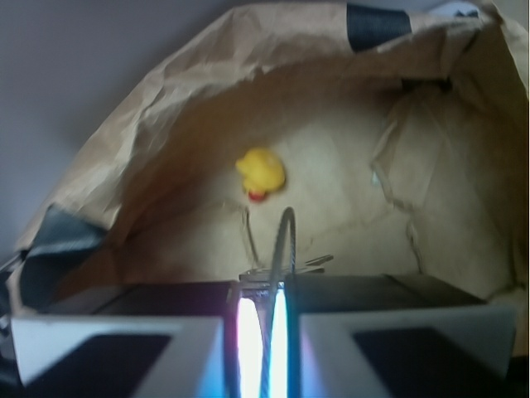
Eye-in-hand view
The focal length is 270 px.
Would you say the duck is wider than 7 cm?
No

